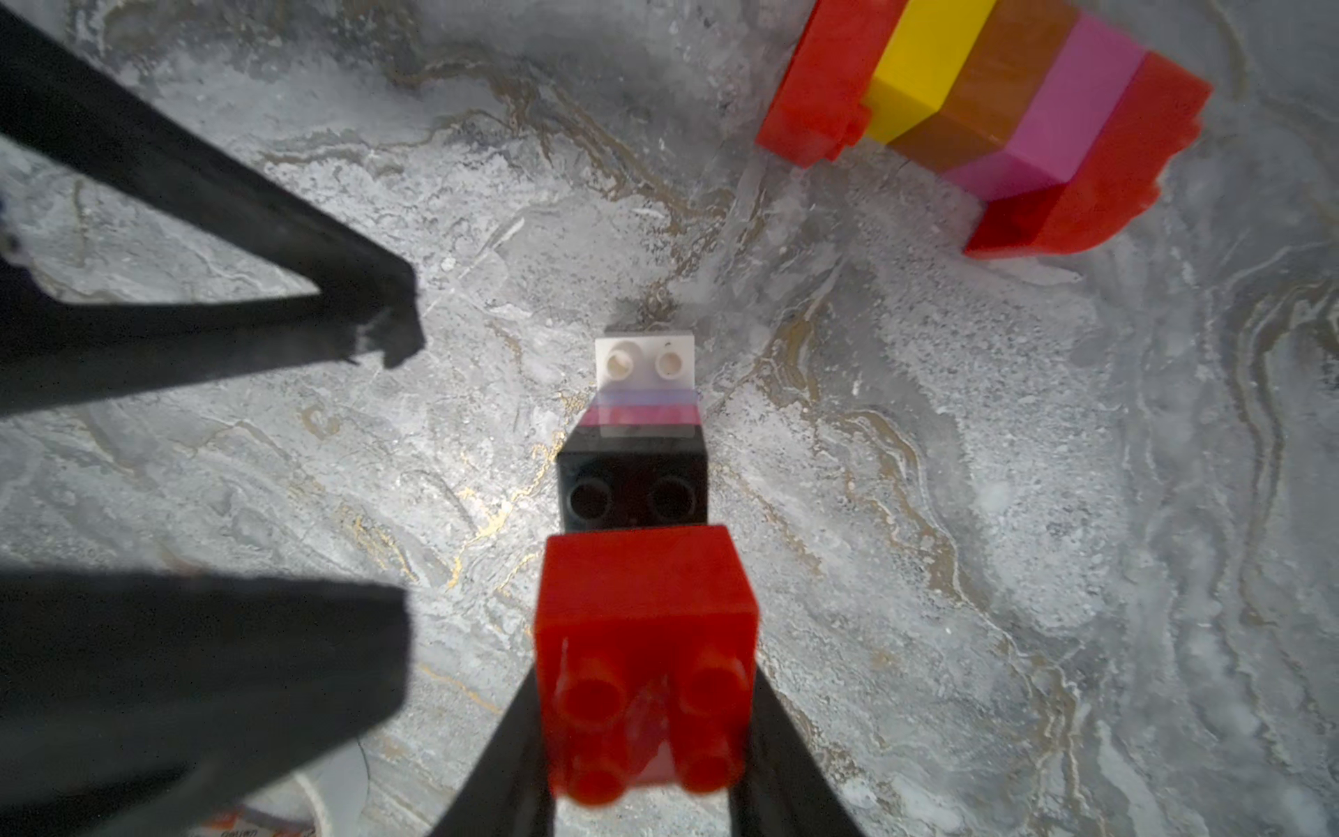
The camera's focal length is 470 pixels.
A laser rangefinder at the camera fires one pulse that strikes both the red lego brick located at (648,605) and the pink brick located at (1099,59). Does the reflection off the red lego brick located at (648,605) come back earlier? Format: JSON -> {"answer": "yes"}
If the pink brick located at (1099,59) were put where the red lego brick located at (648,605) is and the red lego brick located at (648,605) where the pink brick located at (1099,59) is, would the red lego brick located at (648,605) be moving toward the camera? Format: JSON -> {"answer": "no"}
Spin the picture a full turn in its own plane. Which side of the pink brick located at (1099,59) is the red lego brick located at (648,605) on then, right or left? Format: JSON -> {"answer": "left"}
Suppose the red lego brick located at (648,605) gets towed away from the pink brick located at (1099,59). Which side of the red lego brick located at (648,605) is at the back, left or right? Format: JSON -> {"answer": "right"}
